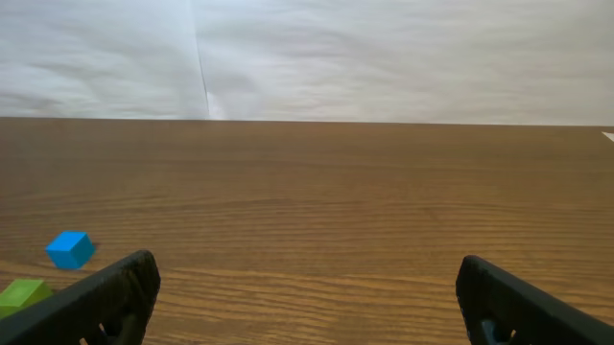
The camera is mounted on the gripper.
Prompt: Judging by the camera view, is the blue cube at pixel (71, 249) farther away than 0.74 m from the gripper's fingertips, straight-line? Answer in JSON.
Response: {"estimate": false}

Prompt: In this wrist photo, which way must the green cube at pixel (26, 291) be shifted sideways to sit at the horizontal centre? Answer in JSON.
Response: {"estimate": "right"}

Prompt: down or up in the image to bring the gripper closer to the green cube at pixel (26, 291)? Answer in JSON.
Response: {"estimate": "down"}

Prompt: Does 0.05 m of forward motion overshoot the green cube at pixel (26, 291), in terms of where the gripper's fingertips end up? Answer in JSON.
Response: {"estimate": false}

